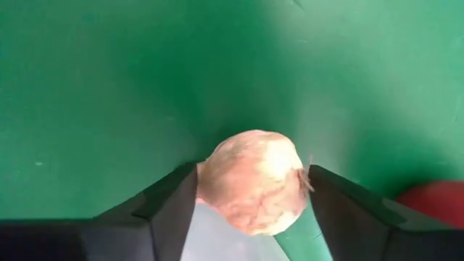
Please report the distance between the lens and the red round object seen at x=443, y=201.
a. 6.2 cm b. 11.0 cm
b
